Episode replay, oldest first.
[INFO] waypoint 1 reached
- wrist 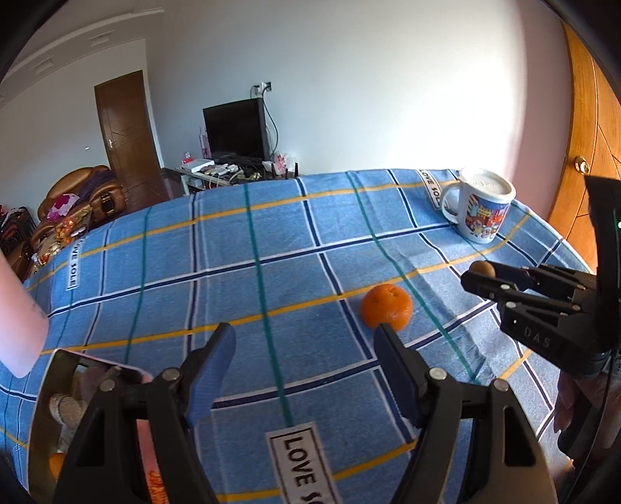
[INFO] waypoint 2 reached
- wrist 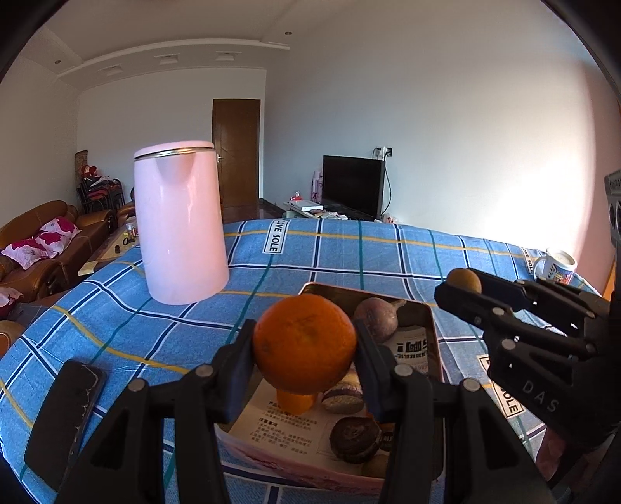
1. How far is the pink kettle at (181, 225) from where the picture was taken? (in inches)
10.4
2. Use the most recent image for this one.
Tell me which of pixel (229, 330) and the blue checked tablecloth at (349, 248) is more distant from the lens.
blue checked tablecloth at (349, 248)
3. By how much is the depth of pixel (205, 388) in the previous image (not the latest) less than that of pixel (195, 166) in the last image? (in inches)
6.8
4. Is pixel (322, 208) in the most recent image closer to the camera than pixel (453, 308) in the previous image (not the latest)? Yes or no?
no
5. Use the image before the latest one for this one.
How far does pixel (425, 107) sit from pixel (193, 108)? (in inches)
91.6
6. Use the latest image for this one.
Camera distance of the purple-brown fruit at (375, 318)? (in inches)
8.8
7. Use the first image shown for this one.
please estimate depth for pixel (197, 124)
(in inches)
80.6
